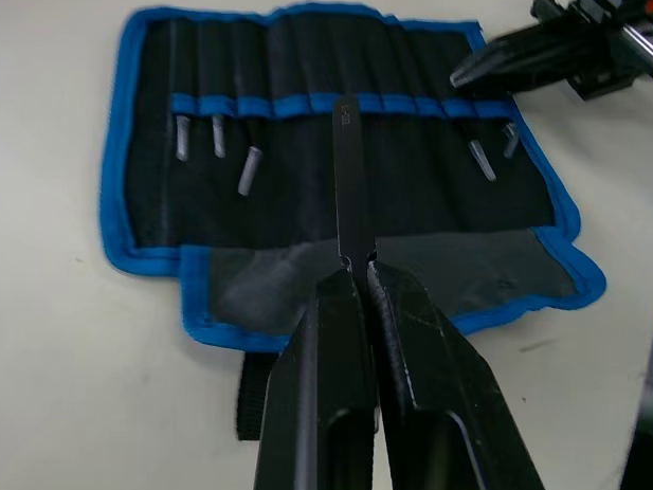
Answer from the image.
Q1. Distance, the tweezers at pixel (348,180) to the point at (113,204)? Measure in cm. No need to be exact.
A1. roughly 11 cm

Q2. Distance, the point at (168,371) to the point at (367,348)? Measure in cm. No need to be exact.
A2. roughly 10 cm

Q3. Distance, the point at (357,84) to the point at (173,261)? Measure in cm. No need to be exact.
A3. roughly 14 cm

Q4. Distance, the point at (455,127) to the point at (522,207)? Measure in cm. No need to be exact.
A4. roughly 6 cm

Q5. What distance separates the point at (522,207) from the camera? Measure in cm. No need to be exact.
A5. roughly 21 cm

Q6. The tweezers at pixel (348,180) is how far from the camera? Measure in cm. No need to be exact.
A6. roughly 11 cm

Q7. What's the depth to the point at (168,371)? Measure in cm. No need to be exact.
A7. roughly 14 cm

